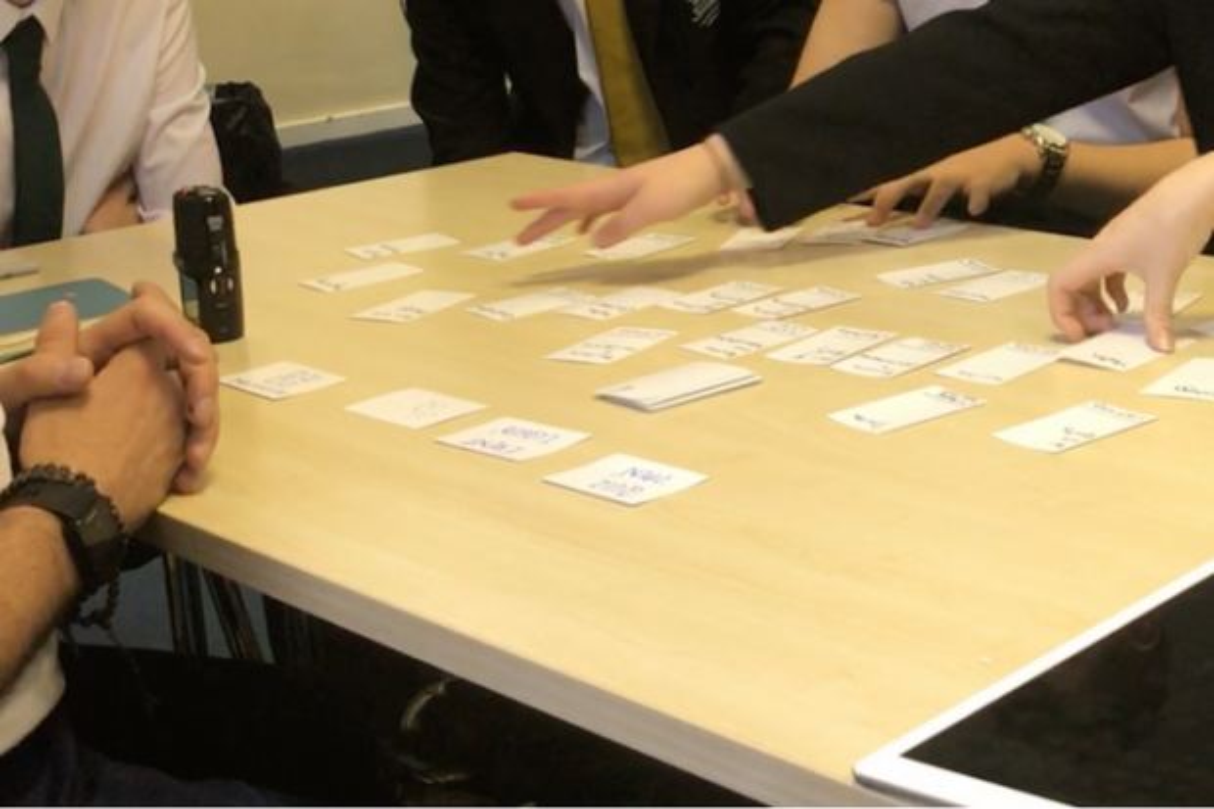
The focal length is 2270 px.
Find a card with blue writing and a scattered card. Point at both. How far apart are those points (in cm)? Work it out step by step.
Card with blue writing: pixel (627, 480), depth ≈ 117.1 cm
Scattered card: pixel (1073, 428), depth ≈ 120.6 cm
Gap in the image plane ≈ 23.9 cm
Depth gap = 120.6 - 117.1 = 3.5 cm
Distance = √(gap in the image plane² + depth gap²) = √(23.9² + 3.5²) = 24.2 cm
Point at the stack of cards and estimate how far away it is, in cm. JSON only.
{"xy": [678, 386], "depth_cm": 128.4}
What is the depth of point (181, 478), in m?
1.210
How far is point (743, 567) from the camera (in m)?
1.078
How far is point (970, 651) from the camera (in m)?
1.002
